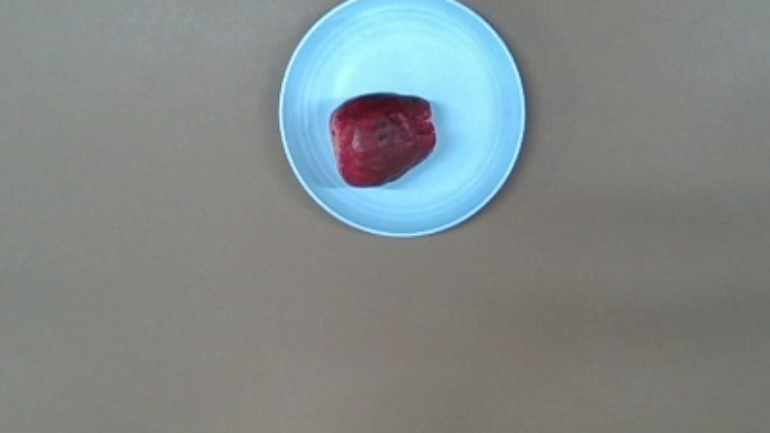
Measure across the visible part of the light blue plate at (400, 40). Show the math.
Real size ≈ 19.7 cm
Edge pixels: (280, 112), (523, 112)
Size in pixels = 523 - 280 = 243 px
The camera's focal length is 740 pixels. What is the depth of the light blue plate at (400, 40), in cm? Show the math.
Depth = focal length * real size / size in pixels = 740 * 19.7 / 243 = 60.0 cm
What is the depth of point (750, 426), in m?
0.648
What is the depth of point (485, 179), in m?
0.605
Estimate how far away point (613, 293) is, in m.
0.633
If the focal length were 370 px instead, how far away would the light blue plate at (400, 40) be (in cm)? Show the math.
Depth = focal length * real size / size in pixels = 370 * 19.7 / 243 = 30.0 cm
